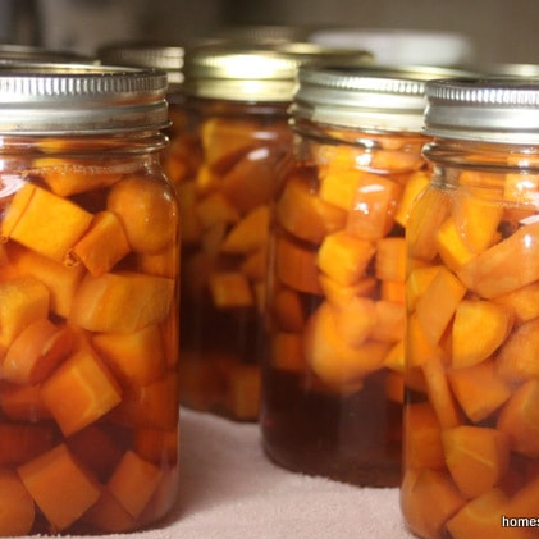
Prompt: Hey, which is nearer the camera, the diced carrot chunk at pixel (x=525, y=256) or the spot at pixel (x=219, y=94)?
Response: diced carrot chunk at pixel (x=525, y=256)

Prompt: Quick sanity check: the carrot slice at pixel (x=59, y=487) more than 30 cm out from the camera? (Y/N)
Response: Y

Prompt: what is distance between the metal jar lid at pixel (x=41, y=99) and the glass mason jar at pixel (x=42, y=301)
Give it in centimetres. Leave out the unit.
Response: 7.0

Prompt: camera to the metal jar lid at pixel (x=41, y=99) distance pls
Give it in centimetres. Leave out the unit.
Response: 68.4

Prompt: Distance of the spot at pixel (x=456, y=167) from the lens (centimetres)? Leave out the unit.
Response: 69.8

